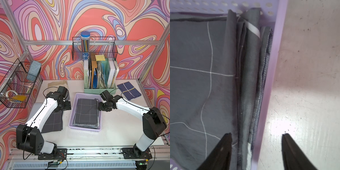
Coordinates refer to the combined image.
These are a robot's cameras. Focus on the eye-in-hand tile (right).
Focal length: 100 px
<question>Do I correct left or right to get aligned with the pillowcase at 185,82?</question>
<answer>left</answer>
